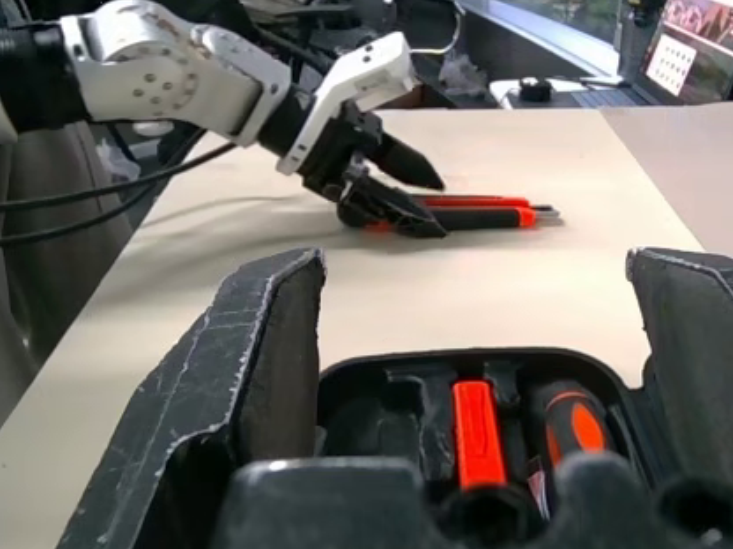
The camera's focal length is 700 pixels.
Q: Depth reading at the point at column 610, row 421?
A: 284 mm
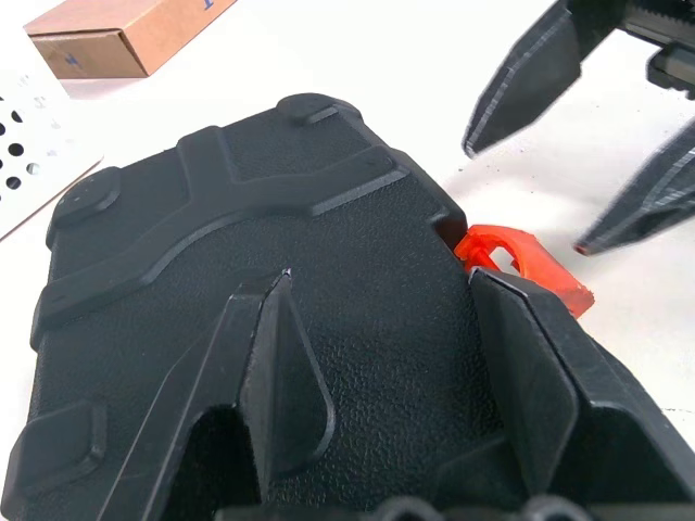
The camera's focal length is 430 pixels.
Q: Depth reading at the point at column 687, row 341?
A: 129 mm
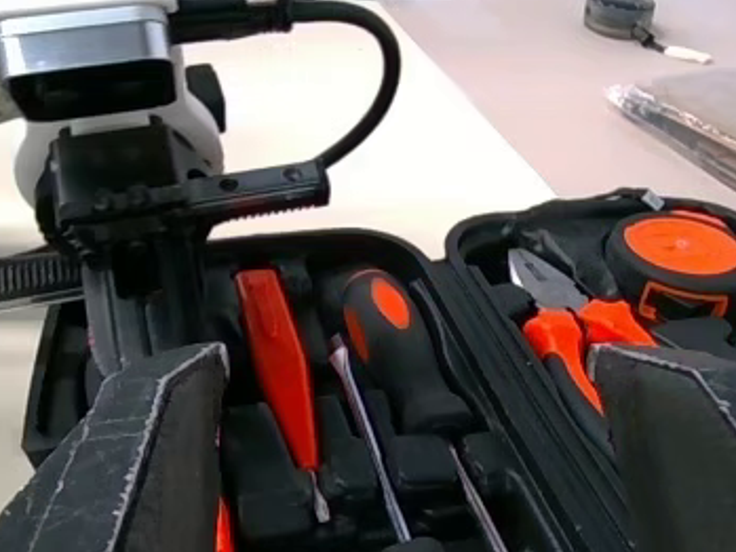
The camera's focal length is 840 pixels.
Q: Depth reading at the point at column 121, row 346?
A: 231 mm
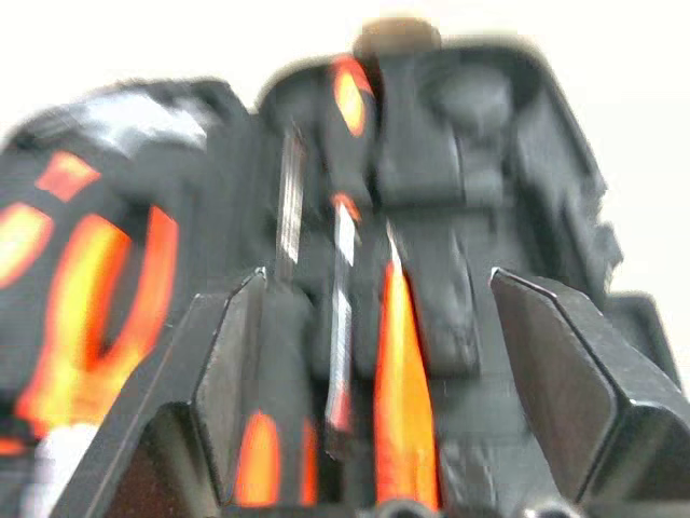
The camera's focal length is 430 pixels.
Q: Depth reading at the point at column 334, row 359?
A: 145 mm
